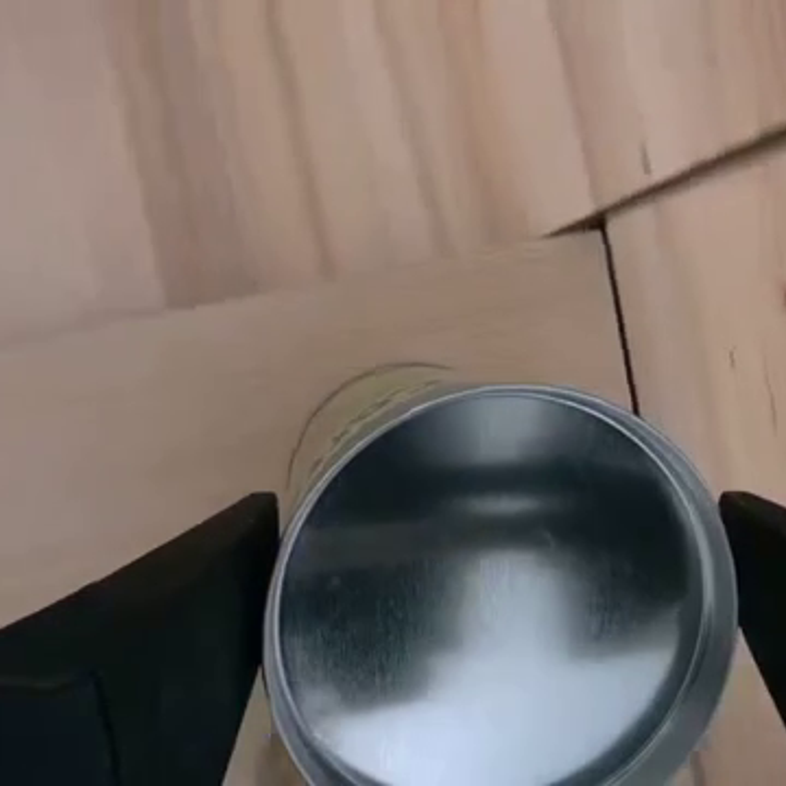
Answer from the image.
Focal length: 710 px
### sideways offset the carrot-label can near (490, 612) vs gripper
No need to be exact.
Left 3 millimetres.

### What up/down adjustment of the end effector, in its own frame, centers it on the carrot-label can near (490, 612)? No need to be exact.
Down 9 millimetres.

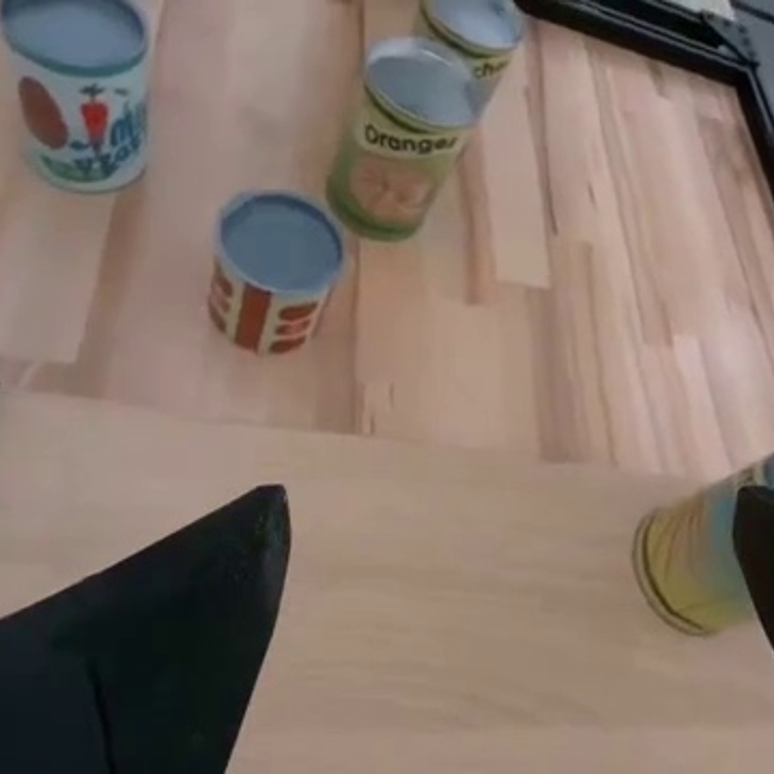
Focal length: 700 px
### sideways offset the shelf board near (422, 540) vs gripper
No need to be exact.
Left 27 millimetres.

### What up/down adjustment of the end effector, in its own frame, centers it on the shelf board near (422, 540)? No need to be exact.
Down 117 millimetres.

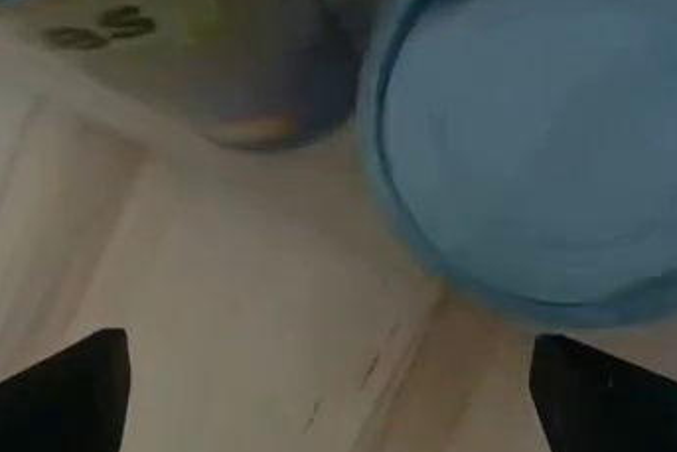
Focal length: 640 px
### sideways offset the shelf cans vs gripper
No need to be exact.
Right 36 millimetres.

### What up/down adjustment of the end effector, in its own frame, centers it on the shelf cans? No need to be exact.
Up 45 millimetres.

